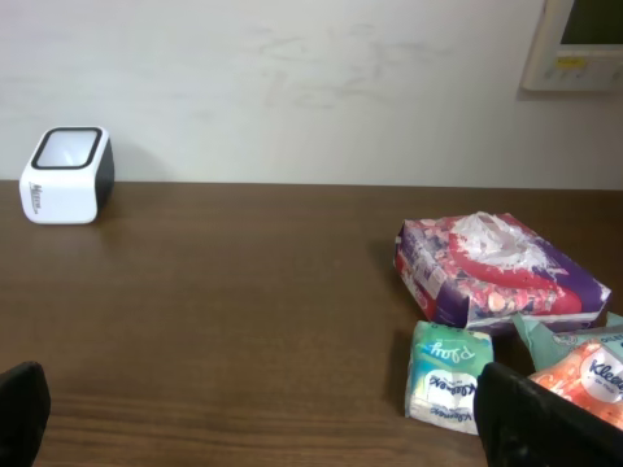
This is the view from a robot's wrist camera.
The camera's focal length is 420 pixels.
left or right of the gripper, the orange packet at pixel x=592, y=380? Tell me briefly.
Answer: Looks like right.
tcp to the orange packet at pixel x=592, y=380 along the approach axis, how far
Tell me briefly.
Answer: I'd say 11.7 cm.
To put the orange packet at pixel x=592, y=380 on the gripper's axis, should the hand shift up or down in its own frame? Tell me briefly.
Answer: You'd move down.
